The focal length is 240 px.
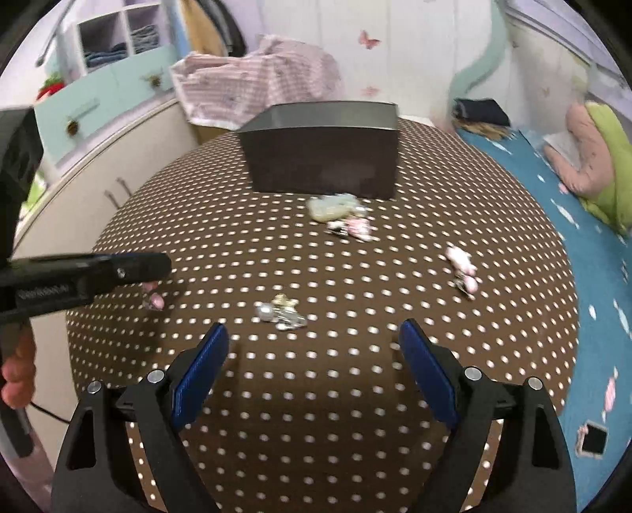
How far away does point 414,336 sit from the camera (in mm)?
98

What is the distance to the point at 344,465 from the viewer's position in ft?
0.293

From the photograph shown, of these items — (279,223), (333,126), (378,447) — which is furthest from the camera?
(279,223)

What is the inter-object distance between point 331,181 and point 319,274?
93 millimetres

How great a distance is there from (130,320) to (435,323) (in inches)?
8.94

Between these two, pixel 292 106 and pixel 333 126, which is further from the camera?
pixel 292 106

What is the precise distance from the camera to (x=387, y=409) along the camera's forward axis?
10.6cm

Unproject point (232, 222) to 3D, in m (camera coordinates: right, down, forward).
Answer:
(-0.073, -0.037, 0.217)

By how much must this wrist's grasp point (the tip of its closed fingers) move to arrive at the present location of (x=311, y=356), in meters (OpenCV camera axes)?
(-0.001, 0.017, 0.002)

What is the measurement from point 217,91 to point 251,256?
0.919 meters

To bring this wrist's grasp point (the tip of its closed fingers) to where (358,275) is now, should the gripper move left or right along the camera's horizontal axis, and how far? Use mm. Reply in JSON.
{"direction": "right", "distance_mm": 31}

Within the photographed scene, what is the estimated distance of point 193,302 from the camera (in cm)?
16.4

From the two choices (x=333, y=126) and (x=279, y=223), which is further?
(x=279, y=223)

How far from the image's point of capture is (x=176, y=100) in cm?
76.5

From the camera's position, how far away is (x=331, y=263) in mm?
172

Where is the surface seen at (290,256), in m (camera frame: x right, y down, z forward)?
(-0.016, -0.005, 0.182)

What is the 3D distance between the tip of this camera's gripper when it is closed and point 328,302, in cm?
2.8

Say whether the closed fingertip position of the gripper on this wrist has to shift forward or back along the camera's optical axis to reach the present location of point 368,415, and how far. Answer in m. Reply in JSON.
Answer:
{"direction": "back", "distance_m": 0.023}

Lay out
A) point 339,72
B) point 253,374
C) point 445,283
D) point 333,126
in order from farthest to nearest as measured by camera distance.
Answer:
point 339,72 > point 333,126 > point 445,283 > point 253,374

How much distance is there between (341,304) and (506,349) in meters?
0.116

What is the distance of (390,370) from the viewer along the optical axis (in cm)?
12.0

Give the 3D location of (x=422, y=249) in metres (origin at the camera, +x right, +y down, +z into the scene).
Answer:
(0.083, -0.010, 0.171)

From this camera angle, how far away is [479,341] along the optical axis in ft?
0.392

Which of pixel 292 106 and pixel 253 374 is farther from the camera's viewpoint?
pixel 292 106

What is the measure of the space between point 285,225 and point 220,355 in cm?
12.9

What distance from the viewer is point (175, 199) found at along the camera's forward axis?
0.265m

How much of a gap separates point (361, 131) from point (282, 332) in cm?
15.6
